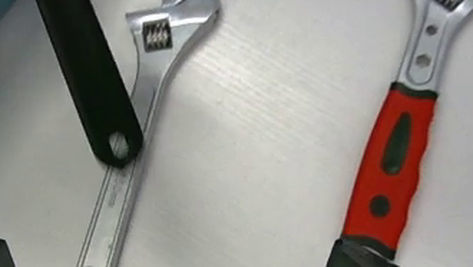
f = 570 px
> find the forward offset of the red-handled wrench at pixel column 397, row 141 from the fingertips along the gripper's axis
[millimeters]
158 mm
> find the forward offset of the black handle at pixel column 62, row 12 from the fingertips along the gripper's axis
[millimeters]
124 mm
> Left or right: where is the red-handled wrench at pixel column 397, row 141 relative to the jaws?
right
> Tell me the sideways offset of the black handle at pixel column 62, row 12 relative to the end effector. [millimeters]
left: 44 mm
